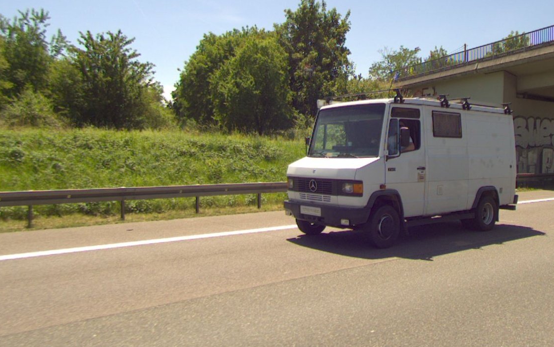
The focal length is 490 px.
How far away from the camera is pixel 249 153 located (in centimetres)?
2000

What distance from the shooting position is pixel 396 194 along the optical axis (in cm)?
894

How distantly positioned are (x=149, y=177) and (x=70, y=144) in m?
2.97

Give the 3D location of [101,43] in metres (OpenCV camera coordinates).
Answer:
(-11.07, -7.93, 32.04)

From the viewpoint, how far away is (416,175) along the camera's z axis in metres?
8.59

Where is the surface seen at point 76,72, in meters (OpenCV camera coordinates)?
(-12.63, -6.15, 32.09)

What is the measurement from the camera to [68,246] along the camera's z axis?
8433 mm

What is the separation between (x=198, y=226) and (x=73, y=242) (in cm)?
263

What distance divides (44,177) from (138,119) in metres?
19.0

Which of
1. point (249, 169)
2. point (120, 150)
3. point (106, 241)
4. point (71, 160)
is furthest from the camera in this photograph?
point (249, 169)

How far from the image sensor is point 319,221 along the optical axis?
9.74 metres

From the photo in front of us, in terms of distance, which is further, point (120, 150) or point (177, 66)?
point (177, 66)

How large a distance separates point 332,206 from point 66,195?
20.6ft

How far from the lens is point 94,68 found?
103 ft

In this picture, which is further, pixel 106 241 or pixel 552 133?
pixel 552 133

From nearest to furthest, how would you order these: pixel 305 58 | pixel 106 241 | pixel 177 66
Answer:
pixel 106 241, pixel 305 58, pixel 177 66

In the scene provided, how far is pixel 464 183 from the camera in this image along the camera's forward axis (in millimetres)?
9421

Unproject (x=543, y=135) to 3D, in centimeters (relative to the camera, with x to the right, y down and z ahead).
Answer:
(1710, -234, 3016)

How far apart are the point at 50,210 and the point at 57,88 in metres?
20.3

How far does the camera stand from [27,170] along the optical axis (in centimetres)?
1446

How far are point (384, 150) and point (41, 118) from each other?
2471 centimetres

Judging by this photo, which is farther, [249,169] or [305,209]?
[249,169]

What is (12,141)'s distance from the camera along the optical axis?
15758 millimetres
